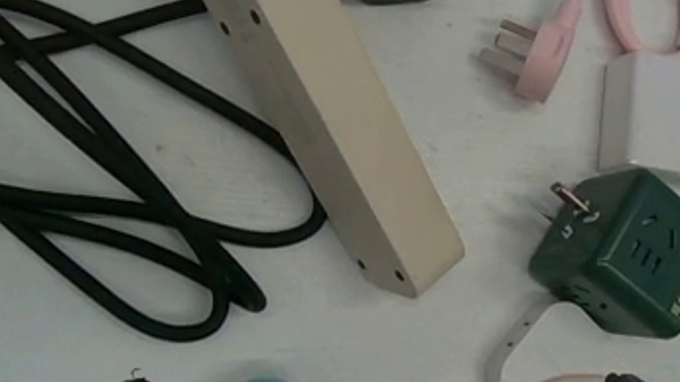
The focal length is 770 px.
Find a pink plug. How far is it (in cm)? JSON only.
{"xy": [531, 54], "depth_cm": 33.9}
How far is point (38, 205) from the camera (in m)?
0.28
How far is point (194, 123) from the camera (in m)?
0.31
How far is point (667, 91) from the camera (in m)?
0.37
